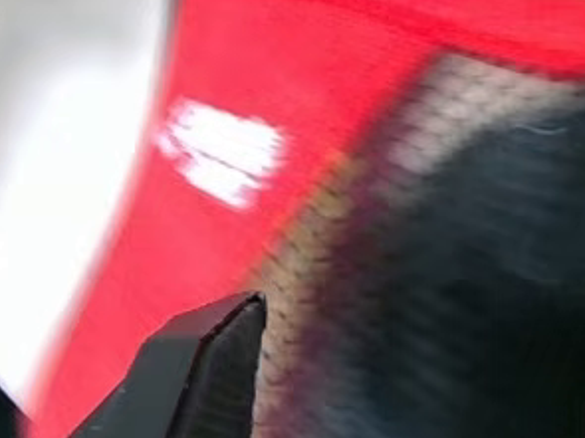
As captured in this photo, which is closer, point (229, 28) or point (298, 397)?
point (298, 397)

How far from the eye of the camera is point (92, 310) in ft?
0.61

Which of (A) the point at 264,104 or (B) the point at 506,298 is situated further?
(A) the point at 264,104

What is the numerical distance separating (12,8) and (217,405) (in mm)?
263

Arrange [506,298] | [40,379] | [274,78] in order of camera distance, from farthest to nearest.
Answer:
[40,379]
[274,78]
[506,298]

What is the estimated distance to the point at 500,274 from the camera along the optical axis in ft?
0.32

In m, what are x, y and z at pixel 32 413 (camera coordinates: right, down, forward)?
(-0.063, 0.048, 0.198)

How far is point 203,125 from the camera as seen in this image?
16.2 centimetres

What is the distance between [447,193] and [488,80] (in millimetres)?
16

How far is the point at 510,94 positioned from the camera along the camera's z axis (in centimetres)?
10.1

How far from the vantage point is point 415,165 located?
4.45 inches

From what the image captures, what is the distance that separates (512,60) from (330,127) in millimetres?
37

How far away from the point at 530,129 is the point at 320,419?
52 mm

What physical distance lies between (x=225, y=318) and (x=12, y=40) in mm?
240

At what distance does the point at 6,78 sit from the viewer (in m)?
0.29

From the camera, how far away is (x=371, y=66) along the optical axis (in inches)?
4.93

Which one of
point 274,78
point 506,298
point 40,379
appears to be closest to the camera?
point 506,298

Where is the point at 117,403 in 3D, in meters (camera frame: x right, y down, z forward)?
(-0.016, 0.017, 0.073)

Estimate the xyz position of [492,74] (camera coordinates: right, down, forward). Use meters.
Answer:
(0.027, -0.020, 0.104)

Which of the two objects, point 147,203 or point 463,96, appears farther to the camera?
point 147,203

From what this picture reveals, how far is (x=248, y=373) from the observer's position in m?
0.10

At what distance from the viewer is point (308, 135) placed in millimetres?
134
